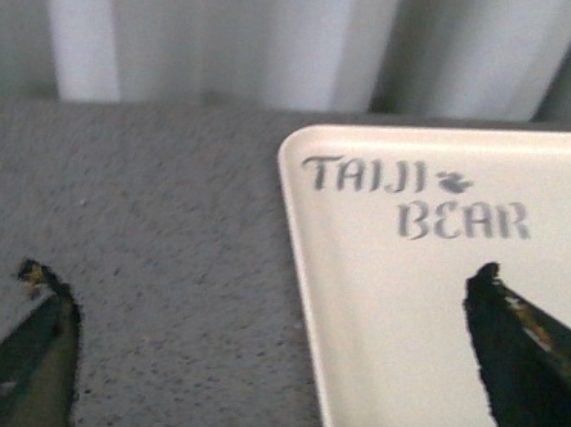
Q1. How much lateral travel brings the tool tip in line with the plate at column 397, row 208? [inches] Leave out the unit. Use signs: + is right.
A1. +5

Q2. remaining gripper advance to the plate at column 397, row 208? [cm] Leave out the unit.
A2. 25

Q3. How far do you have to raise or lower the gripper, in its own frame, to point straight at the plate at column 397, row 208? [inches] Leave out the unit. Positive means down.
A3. +6

